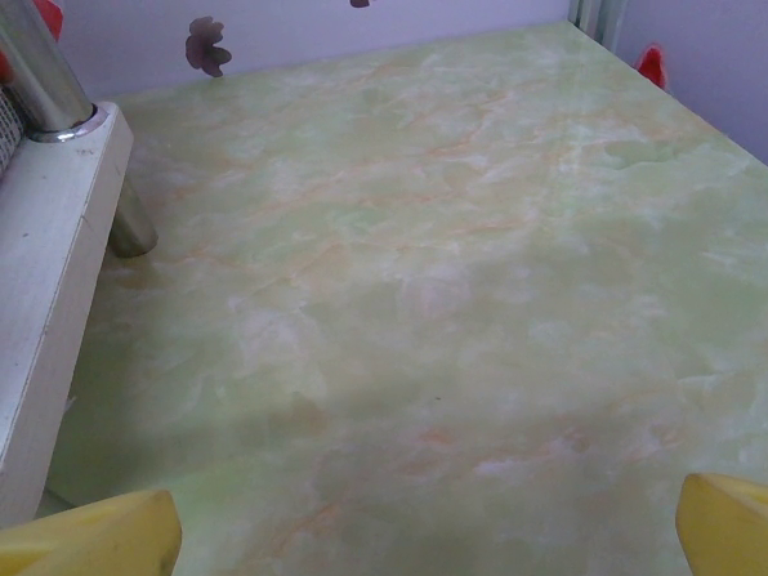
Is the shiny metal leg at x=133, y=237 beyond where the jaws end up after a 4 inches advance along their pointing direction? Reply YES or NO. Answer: YES
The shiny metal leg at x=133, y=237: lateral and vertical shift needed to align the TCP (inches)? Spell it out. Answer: left six inches, up zero inches
